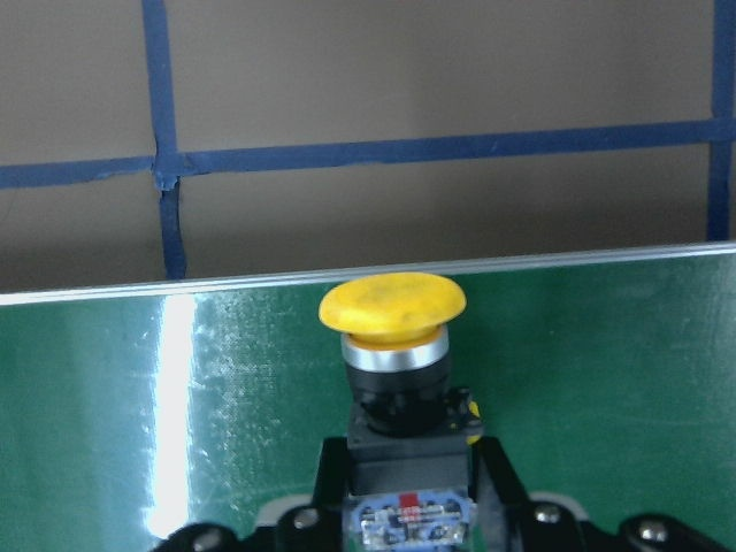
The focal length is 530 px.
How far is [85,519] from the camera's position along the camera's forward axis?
0.181 m

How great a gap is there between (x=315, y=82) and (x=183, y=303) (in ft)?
0.373

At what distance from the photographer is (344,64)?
8.94 inches

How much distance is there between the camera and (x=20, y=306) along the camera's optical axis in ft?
0.561

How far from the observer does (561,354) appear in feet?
0.571

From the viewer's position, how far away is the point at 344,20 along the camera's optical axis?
225 millimetres

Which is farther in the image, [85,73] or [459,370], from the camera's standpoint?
[85,73]

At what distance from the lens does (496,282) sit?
170 mm

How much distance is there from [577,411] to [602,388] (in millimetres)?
11

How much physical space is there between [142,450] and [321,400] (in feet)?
0.206

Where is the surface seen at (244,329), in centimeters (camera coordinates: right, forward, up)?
(-4.2, 17.3, -1.9)

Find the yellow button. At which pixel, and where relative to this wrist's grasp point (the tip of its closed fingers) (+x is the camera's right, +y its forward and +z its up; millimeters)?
(392, 305), offset (-6, -17, 51)

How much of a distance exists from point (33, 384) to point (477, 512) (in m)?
0.147

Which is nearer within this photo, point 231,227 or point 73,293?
point 73,293

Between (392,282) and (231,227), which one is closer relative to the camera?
(392,282)

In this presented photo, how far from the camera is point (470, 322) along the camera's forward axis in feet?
0.566

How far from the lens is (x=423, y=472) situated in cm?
14.5

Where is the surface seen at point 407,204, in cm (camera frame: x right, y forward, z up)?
(1.5, 23.5, 3.0)
